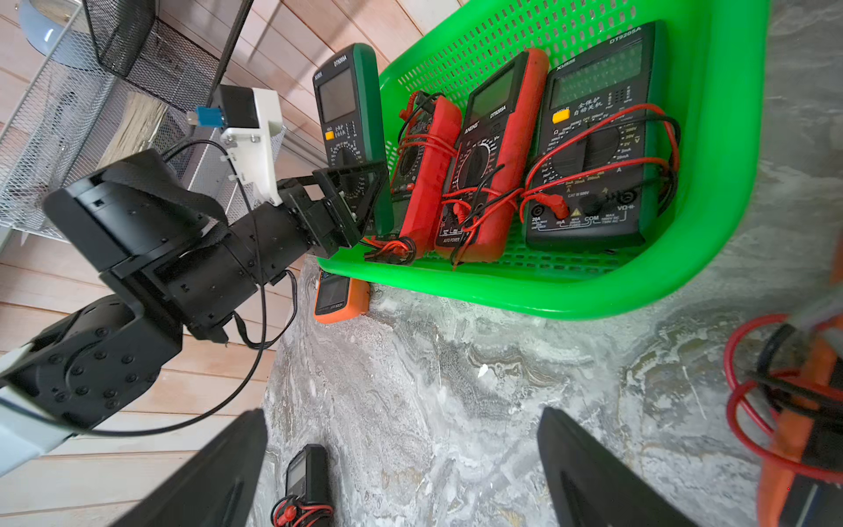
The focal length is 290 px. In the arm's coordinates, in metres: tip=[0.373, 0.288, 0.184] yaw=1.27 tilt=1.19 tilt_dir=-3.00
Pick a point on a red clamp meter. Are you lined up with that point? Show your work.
Red clamp meter: at (423, 168)
Going straight down, the gripper lands at: (594, 438)
Error right in the image ~ -0.076 m
Error up in the image ~ 0.237 m
Image right, in the arm's axes = (cos(yaw), sin(yaw)) = (cos(1.27), sin(1.27)) = (0.296, 0.955)
Image up, in the arm's axes = (-sin(yaw), cos(yaw)) = (-0.955, 0.296)
Move = error right * image right + error up * image up = -0.076 * (0.296, 0.955) + 0.237 * (-0.955, 0.296) = (-0.249, -0.002) m
New position = tip + move = (0.373, 0.288) + (-0.249, -0.002) = (0.124, 0.286) m
Length of the move = sqrt((-0.249)**2 + (-0.002)**2) = 0.249 m
Lined up (within 0.02 m)? 0.249 >= 0.02, so no
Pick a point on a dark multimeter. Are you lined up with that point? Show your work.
Dark multimeter: at (349, 104)
Going straight down, the gripper lands at: (594, 438)
Error right in the image ~ -0.065 m
Error up in the image ~ 0.225 m
Image right, in the arm's axes = (cos(yaw), sin(yaw)) = (cos(1.27), sin(1.27)) = (0.296, 0.955)
Image up, in the arm's axes = (-sin(yaw), cos(yaw)) = (-0.955, 0.296)
Move = error right * image right + error up * image up = -0.065 * (0.296, 0.955) + 0.225 * (-0.955, 0.296) = (-0.234, 0.005) m
New position = tip + move = (0.373, 0.288) + (-0.234, 0.005) = (0.139, 0.293) m
Length of the move = sqrt((-0.234)**2 + 0.005**2) = 0.234 m
Lined up (within 0.02 m)? 0.234 >= 0.02, so no
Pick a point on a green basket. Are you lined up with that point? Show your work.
Green basket: at (729, 183)
Going straight down, the gripper lands at: (594, 438)
Error right in the image ~ 0.103 m
Error up in the image ~ 0.078 m
Image right, in the arm's axes = (cos(yaw), sin(yaw)) = (cos(1.27), sin(1.27)) = (0.296, 0.955)
Image up, in the arm's axes = (-sin(yaw), cos(yaw)) = (-0.955, 0.296)
Move = error right * image right + error up * image up = 0.103 * (0.296, 0.955) + 0.078 * (-0.955, 0.296) = (-0.044, 0.121) m
New position = tip + move = (0.373, 0.288) + (-0.044, 0.121) = (0.329, 0.409) m
Length of the move = sqrt((-0.044)**2 + 0.121**2) = 0.129 m
Lined up (within 0.02 m)? 0.129 >= 0.02, so no
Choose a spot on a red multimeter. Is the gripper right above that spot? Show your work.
Red multimeter: at (494, 150)
Going straight down, the gripper lands at: (594, 438)
Error right in the image ~ 0.000 m
Error up in the image ~ 0.210 m
Image right, in the arm's axes = (cos(yaw), sin(yaw)) = (cos(1.27), sin(1.27)) = (0.296, 0.955)
Image up, in the arm's axes = (-sin(yaw), cos(yaw)) = (-0.955, 0.296)
Move = error right * image right + error up * image up = 0.000 * (0.296, 0.955) + 0.210 * (-0.955, 0.296) = (-0.201, 0.062) m
New position = tip + move = (0.373, 0.288) + (-0.201, 0.062) = (0.172, 0.350) m
Length of the move = sqrt((-0.201)**2 + 0.062**2) = 0.210 m
Lined up (within 0.02 m)? 0.210 >= 0.02, so no
